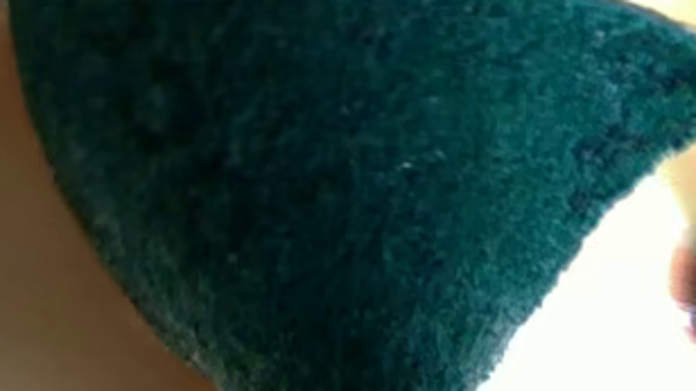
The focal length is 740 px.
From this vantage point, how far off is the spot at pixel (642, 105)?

8.4 centimetres.

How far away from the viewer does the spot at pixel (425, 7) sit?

7.7 centimetres.

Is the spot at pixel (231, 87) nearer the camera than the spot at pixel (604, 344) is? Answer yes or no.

Yes.

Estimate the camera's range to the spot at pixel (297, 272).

7.6 centimetres.

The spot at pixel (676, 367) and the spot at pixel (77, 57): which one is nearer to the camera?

The spot at pixel (77, 57).

